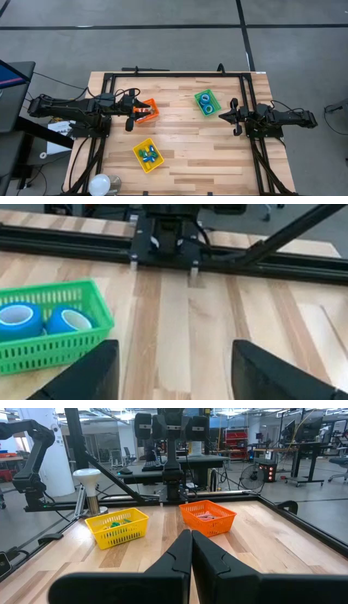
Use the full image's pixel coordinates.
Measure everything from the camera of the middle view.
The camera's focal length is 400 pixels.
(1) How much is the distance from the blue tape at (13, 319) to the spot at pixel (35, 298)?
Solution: Around 5.1cm.
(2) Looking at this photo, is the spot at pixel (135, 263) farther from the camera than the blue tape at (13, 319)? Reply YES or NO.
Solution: YES
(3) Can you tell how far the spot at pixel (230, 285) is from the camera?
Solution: 68.9cm from the camera.
